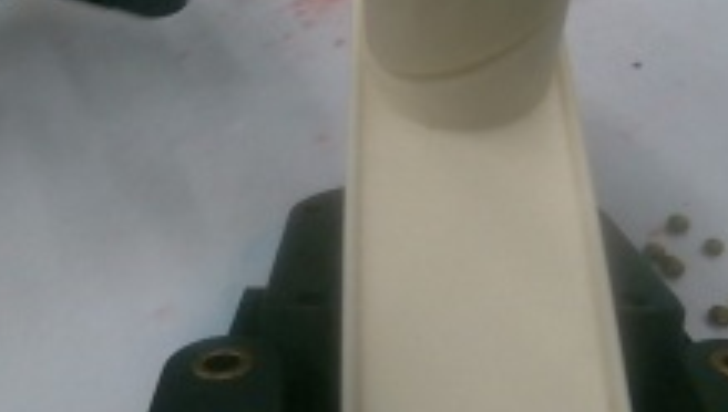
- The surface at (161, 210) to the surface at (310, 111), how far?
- My estimate is 0.06m.
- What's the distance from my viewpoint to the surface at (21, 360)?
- 0.19m.
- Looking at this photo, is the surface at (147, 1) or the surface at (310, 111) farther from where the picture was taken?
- I think the surface at (310, 111).
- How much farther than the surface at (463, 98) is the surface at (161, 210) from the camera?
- Estimated 0.12m.
